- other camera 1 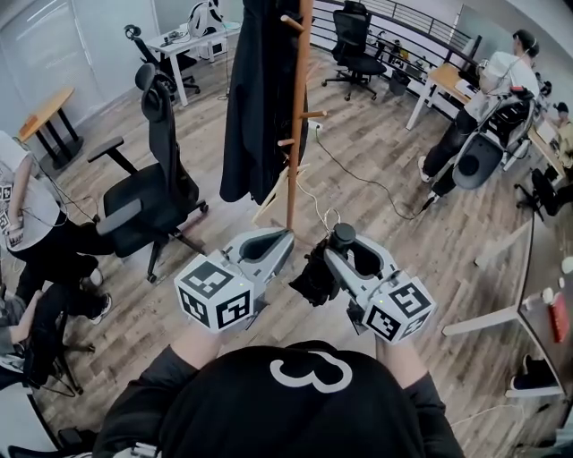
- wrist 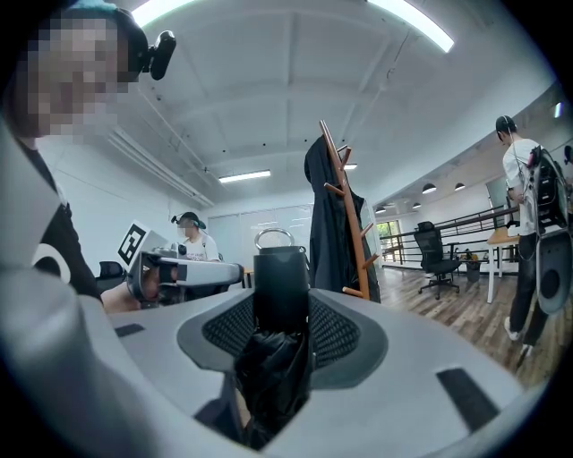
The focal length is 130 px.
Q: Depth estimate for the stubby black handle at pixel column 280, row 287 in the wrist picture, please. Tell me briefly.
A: Approximately 0.09 m.
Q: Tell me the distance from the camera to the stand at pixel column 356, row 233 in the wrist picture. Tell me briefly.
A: 0.47 m or so.
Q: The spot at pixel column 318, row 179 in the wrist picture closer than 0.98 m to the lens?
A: Yes.
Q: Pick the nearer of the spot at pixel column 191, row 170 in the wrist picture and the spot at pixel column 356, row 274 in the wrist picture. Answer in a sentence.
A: The spot at pixel column 356, row 274 in the wrist picture is closer.
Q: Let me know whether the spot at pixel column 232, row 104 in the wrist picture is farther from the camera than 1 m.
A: Yes.
